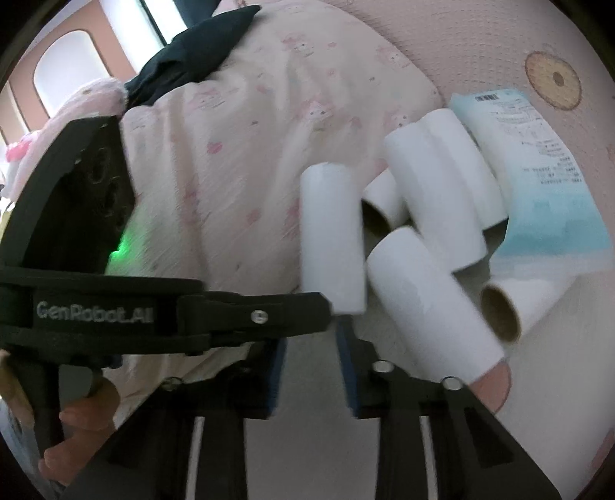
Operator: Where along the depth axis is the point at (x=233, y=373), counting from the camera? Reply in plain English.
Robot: Somewhere near 7.3 centimetres.
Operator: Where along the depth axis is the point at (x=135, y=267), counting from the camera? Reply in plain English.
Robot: Somewhere near 14.7 centimetres.
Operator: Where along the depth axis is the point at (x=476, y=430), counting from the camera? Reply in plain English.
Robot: Somewhere near 4.3 centimetres.
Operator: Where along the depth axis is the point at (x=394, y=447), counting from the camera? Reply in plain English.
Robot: Somewhere near 4.3 centimetres.
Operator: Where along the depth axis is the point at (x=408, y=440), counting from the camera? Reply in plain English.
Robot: Somewhere near 4.4 centimetres.
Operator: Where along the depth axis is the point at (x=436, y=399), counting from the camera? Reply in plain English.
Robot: Somewhere near 5.8 centimetres.
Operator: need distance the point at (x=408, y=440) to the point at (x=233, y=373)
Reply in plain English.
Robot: Straight line: 6.0 centimetres.
